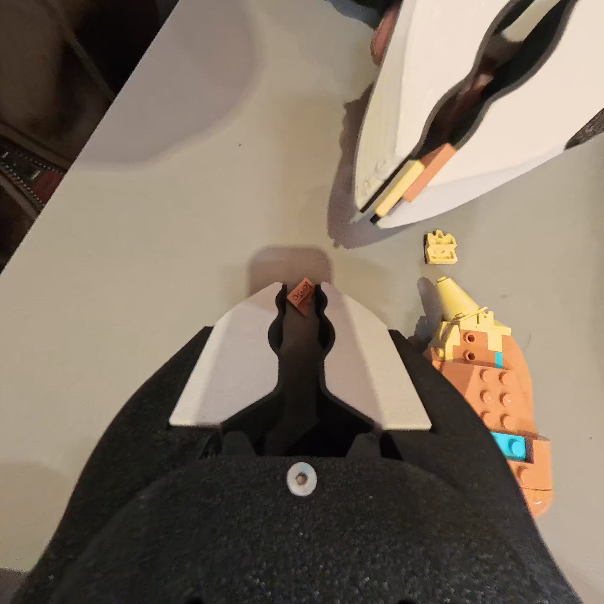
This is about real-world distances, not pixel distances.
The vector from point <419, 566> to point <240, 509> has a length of 3.1 cm.
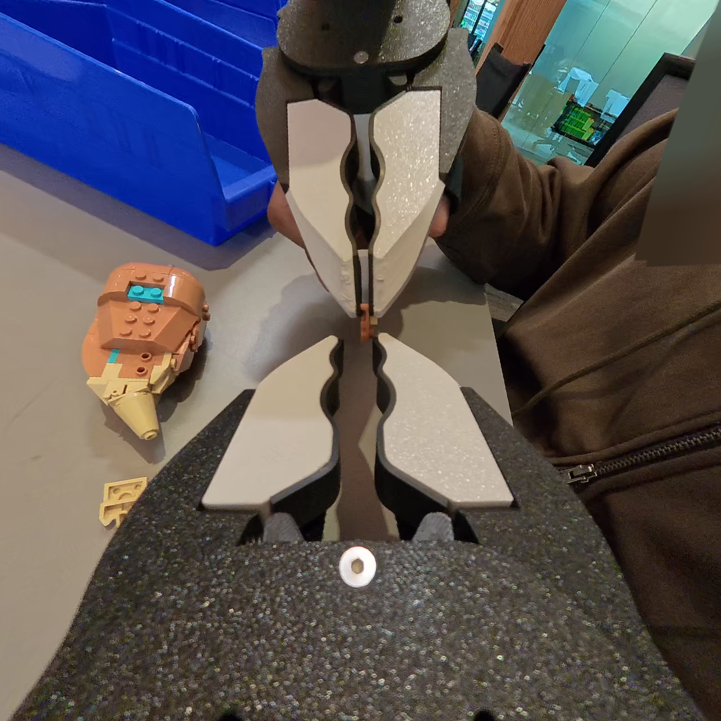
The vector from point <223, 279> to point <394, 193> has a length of 18.1 cm.
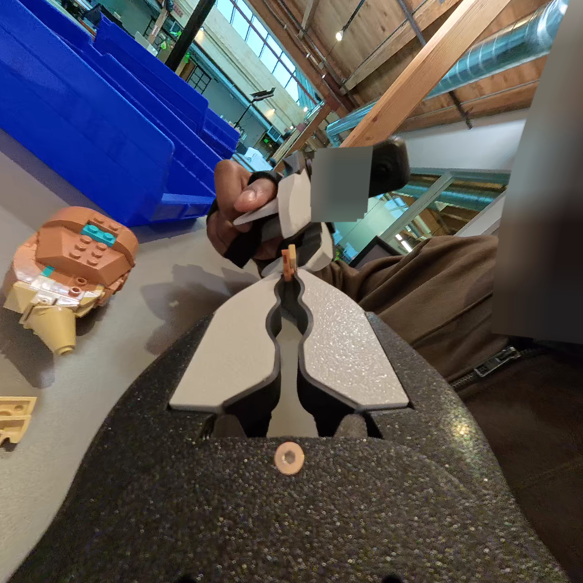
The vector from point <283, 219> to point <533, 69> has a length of 384.8 cm.
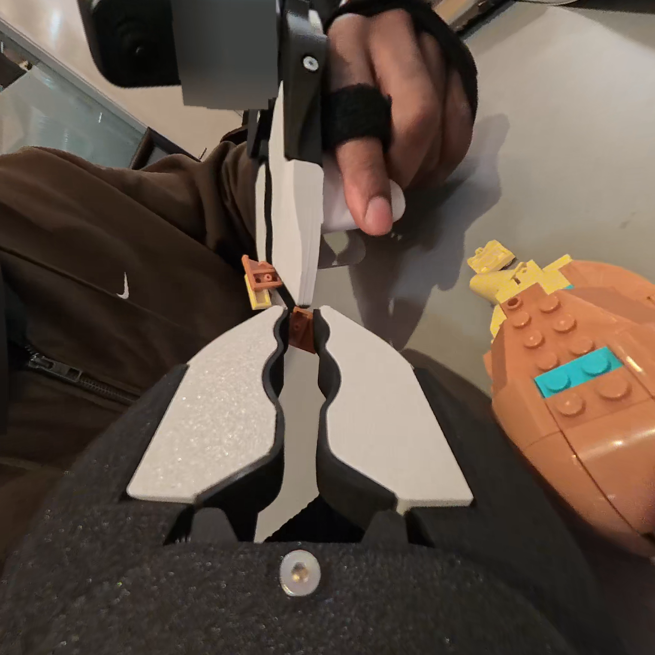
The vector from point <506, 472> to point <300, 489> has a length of 15.4 cm.
